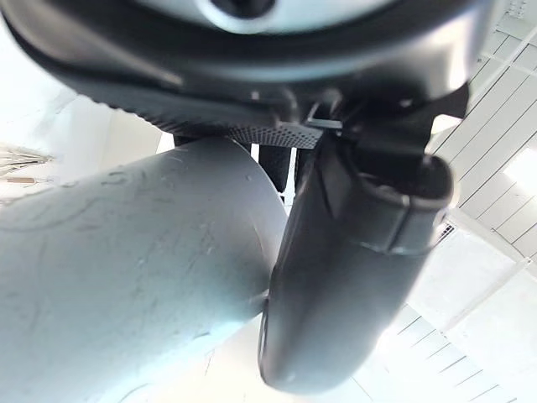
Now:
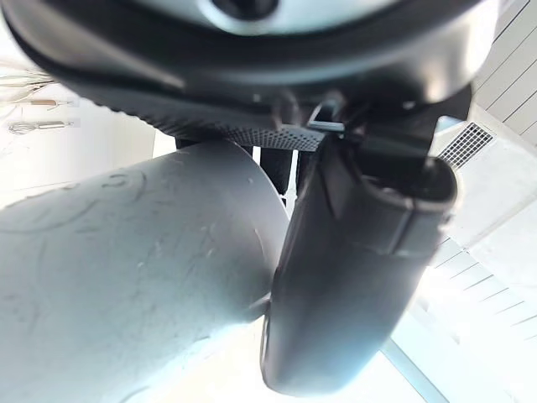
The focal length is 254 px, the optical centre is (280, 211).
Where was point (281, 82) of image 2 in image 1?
moved
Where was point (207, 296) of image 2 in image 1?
moved
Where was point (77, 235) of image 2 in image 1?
moved
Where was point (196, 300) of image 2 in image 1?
moved
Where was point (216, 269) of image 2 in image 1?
moved
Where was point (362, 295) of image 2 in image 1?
moved
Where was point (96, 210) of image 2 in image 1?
moved
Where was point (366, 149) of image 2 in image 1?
on the gripper
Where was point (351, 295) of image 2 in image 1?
moved
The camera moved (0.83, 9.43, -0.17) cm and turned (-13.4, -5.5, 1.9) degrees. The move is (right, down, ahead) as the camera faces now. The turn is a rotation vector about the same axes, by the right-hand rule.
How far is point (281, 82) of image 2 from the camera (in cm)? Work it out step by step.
Same point in image 1: it moved, so can't triangulate
Depth ≈ 4.7 cm
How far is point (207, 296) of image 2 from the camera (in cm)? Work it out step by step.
Same point in image 1: it moved, so can't triangulate
Depth ≈ 7.6 cm
